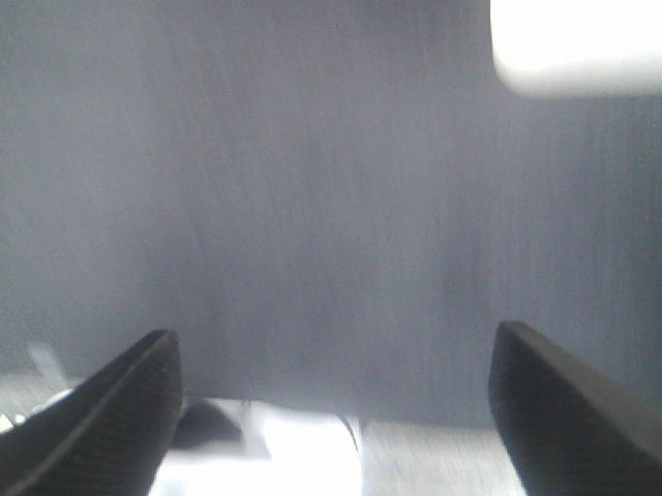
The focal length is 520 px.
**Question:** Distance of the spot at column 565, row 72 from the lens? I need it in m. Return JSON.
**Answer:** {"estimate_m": 0.353}

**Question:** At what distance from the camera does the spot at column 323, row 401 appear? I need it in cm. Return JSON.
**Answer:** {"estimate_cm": 36.5}

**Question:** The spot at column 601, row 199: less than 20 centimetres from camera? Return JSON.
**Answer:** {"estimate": false}

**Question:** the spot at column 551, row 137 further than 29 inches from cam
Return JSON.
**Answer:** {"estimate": false}

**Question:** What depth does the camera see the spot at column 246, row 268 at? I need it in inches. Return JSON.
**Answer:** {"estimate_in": 14.8}

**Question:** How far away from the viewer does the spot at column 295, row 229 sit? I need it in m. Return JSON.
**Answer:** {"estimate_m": 0.373}

